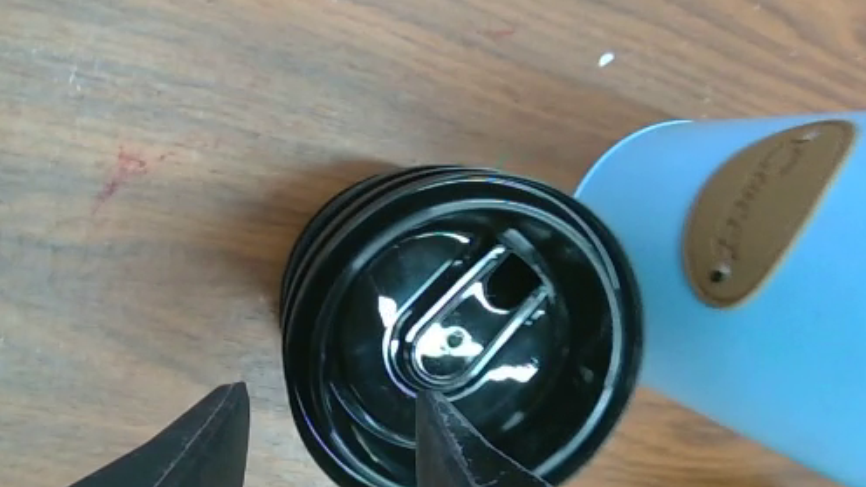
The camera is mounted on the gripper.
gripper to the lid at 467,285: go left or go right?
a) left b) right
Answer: b)
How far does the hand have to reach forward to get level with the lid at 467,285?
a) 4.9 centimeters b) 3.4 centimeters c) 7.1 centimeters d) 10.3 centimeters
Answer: b)
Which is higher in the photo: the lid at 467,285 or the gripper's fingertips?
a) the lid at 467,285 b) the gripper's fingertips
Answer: a)
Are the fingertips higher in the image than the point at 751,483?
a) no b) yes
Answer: b)
